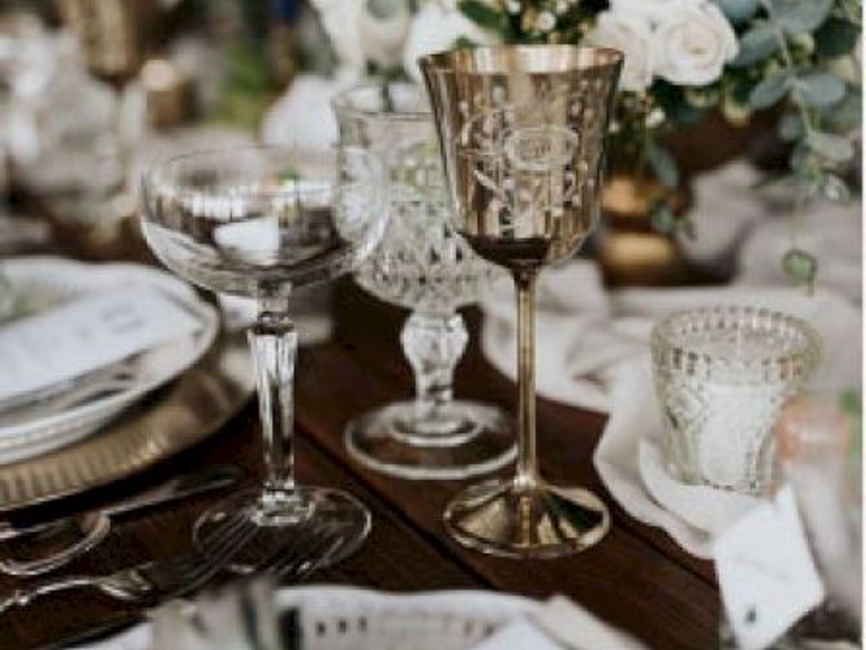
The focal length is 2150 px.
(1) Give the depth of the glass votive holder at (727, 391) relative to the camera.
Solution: 762 mm
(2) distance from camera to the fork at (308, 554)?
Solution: 740 mm
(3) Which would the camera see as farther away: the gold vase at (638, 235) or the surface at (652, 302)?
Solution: the gold vase at (638, 235)
